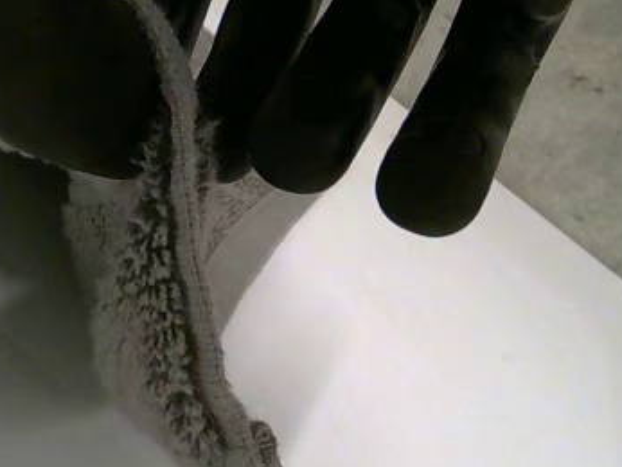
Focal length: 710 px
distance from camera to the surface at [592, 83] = 62.9 cm
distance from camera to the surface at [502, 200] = 62.6 cm
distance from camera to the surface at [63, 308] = 18.2 cm
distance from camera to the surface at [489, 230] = 51.8 cm
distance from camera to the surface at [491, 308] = 39.9 cm
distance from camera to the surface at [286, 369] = 23.7 cm
